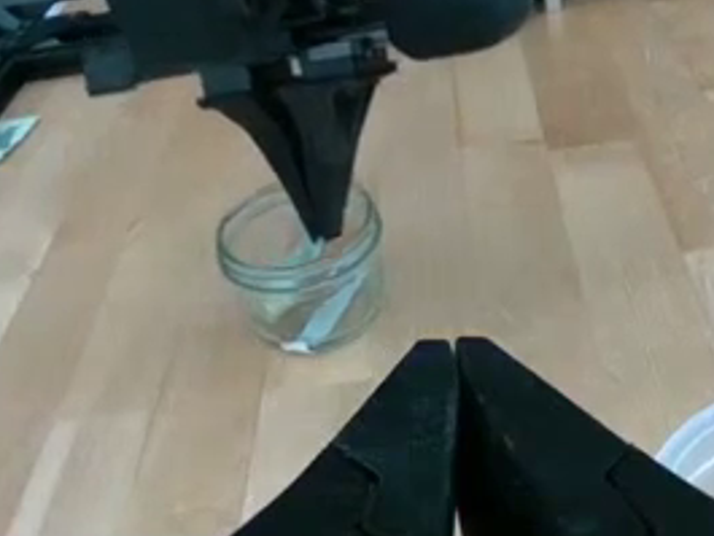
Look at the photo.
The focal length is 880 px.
Along the viewing direction, how far away is the point at 580,60? Reply in plain English.
=> The point at 580,60 has a depth from the camera of 55.1cm.
is the point at 709,364 closer than 14cm to the camera
Reply YES or NO.
=> NO
How far does the camera sit from the point at 569,203? Reply in plain English.
=> The distance between the camera and the point at 569,203 comes out to 43.4cm.
how far away is the point at 214,402 from the camera in this shot
Reply in plain English.
=> The camera is separated from the point at 214,402 by 37.0cm.
For this photo, is the point at 313,494 or the point at 599,235 closer to the camera? Reply in plain English.
=> In the depth comparison of the point at 313,494 and the point at 599,235, the closer one is the point at 313,494.
Tell me the distance from the camera to the point at 599,329. Reply in plain English.
=> From the viewpoint of this photo, the point at 599,329 is 36.1cm away.
